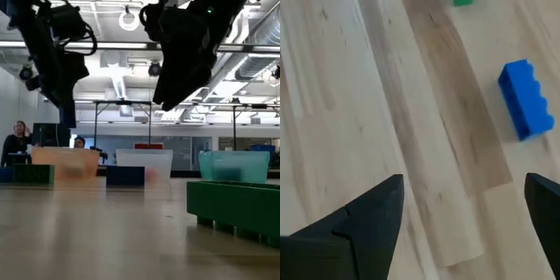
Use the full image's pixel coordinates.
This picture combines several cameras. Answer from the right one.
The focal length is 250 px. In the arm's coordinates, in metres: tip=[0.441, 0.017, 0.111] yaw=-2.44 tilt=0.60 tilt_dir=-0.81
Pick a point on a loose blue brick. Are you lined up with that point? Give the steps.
Loose blue brick: pixel (526, 102)
Spot straight below the gripper: (460, 193)
Offset right in the image ≈ 0.053 m
Offset up in the image ≈ 0.072 m
Image right, in the arm's axes = (cos(yaw), sin(yaw)) = (cos(-2.44), sin(-2.44)) = (-0.764, -0.645)
Image up, in the arm's axes = (-sin(yaw), cos(yaw)) = (0.645, -0.764)
Move = offset right · image right + offset up · image up = 0.053 · (-0.764, -0.645) + 0.072 · (0.645, -0.764) = (0.006, -0.089) m
Goal = tip + move = (0.441, 0.017) + (0.006, -0.089) = (0.447, -0.072) m
Distance to move = √(0.006² + (-0.089)²) = 0.089 m
Lined up (within 0.02 m)? 0.089 ≥ 0.02, so no
